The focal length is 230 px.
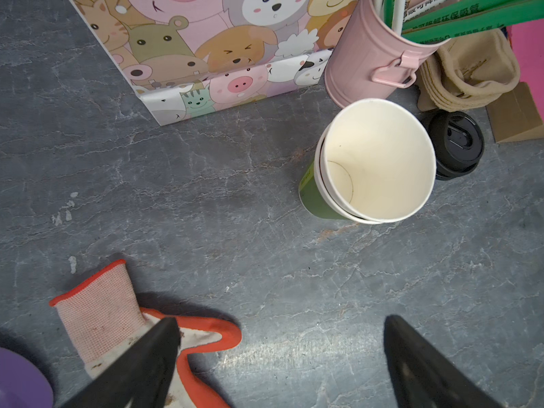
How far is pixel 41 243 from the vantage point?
0.240 meters

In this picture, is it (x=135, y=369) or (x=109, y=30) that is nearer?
(x=135, y=369)

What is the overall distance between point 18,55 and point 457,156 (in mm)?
530

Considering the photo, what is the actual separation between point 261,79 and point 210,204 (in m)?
0.144

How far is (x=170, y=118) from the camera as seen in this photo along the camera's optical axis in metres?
0.262

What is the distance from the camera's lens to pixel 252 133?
11.28 inches

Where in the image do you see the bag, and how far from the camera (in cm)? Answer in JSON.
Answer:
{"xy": [193, 52], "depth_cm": 18.1}

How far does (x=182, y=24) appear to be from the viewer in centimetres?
15.4

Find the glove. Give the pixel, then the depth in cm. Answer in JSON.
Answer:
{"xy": [105, 317], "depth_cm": 22.3}

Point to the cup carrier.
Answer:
(469, 78)

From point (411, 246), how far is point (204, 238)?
26.2 cm

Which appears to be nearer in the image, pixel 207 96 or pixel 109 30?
pixel 109 30

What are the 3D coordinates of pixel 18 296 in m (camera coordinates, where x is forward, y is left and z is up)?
(0.232, 0.251, -0.086)

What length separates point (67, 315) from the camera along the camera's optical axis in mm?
218

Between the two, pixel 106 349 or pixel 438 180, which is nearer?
pixel 106 349

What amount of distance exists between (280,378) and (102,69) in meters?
0.390

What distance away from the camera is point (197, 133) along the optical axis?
0.908ft

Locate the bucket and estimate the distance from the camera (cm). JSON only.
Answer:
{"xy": [360, 60], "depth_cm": 23.8}

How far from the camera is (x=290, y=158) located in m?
0.289

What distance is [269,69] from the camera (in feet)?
0.790

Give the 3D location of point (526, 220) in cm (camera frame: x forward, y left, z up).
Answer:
(32.8, -37.2, -2.2)
